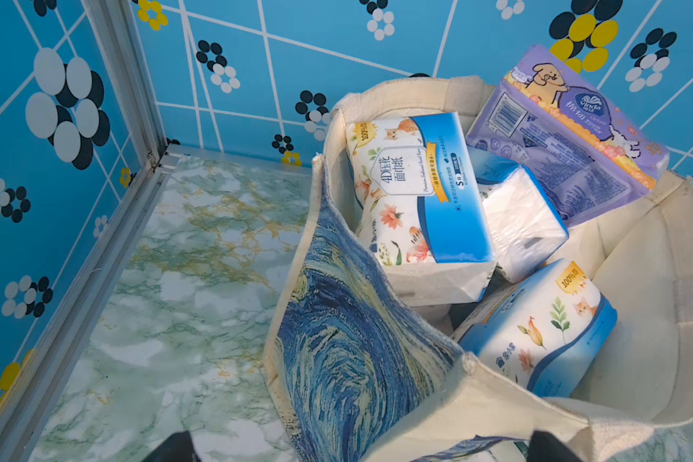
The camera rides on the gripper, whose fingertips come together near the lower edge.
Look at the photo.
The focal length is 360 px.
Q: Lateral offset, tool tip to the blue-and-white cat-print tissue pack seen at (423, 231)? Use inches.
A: 1.8 in right
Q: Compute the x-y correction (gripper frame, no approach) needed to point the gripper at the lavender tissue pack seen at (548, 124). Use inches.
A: 6.0 in right; 1.7 in up
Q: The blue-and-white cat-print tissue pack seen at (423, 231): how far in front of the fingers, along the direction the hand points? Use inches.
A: 5.8 in
